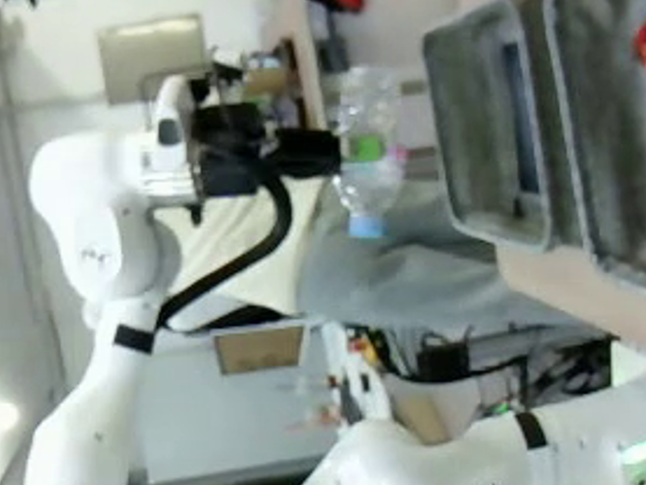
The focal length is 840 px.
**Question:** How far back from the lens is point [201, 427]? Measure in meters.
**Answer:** 5.545 meters, roughly.

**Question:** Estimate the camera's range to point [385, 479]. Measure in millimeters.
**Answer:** About 820 millimeters.

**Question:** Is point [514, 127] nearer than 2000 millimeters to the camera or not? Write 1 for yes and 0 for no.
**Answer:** 1

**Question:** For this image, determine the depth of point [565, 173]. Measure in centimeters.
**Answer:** Point [565, 173] sits about 68.2 centimeters away.

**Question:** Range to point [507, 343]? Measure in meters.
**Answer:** Somewhere near 2.495 meters.

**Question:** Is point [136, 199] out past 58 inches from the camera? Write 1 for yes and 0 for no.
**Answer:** 0

